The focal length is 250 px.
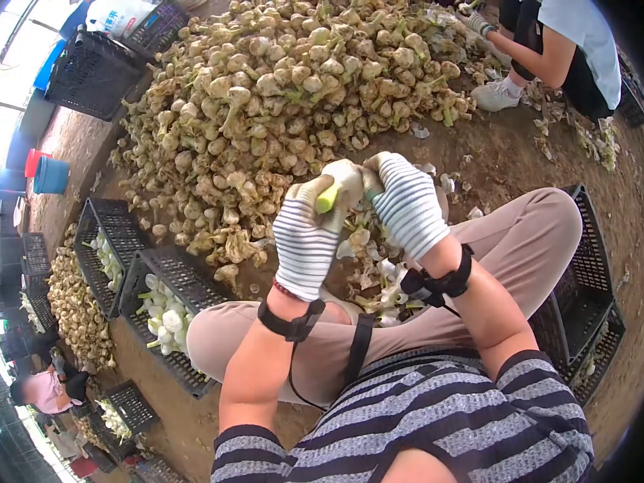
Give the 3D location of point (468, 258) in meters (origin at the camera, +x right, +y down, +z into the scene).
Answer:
(0.182, 0.020, 0.268)

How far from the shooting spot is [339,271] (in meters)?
0.74

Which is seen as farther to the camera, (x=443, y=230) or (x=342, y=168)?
(x=342, y=168)

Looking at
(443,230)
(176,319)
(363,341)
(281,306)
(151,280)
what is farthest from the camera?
(151,280)

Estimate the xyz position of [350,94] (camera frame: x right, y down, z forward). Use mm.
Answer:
(81, -384, 562)

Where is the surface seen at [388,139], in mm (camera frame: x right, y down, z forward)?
(203, -305, 678)

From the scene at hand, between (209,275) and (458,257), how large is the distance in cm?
80.0

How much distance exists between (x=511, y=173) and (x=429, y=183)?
65.0cm

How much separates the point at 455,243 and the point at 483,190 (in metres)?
0.56

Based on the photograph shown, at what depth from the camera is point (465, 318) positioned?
0.28 metres

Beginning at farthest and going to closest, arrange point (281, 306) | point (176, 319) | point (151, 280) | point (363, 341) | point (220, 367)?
point (151, 280) > point (176, 319) > point (363, 341) > point (220, 367) > point (281, 306)

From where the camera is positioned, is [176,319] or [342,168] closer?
[342,168]

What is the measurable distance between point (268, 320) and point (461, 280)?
0.24 metres

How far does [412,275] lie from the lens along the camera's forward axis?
0.32 meters

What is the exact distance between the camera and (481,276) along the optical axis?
0.26 m

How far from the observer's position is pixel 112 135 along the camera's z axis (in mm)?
810

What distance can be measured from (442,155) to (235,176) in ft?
1.99

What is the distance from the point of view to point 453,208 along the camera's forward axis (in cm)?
66.7

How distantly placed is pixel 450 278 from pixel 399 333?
19.0 centimetres

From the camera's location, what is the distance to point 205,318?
343mm

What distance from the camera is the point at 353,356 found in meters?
0.39

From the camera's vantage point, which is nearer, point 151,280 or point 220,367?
point 220,367

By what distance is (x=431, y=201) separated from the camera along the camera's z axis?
0.885 ft
